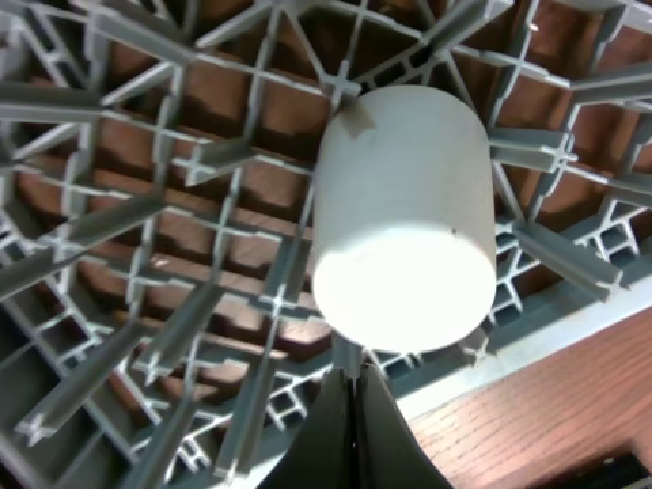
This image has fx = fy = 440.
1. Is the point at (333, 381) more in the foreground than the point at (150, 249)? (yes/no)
yes
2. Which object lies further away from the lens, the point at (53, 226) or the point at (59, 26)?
I'd go with the point at (53, 226).
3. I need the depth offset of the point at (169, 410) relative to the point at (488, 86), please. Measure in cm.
Depth difference is 3.9 cm.
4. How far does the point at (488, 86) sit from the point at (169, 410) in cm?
24.2 cm
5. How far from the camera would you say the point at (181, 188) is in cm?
Roughly 23.1 cm.
